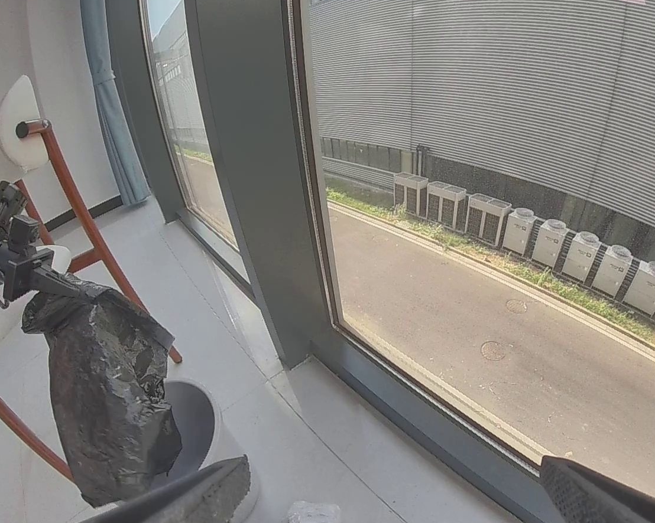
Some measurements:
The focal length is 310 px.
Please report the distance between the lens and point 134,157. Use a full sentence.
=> The distance from the camera to point 134,157 is 202.7 centimeters.
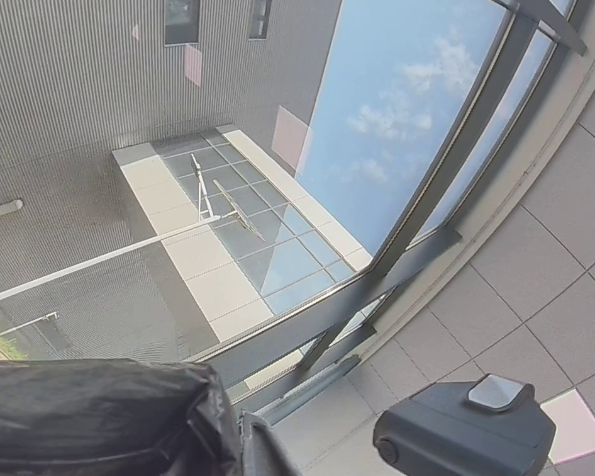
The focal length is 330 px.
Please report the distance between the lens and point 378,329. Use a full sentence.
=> The distance from the camera to point 378,329 is 335.4 centimeters.
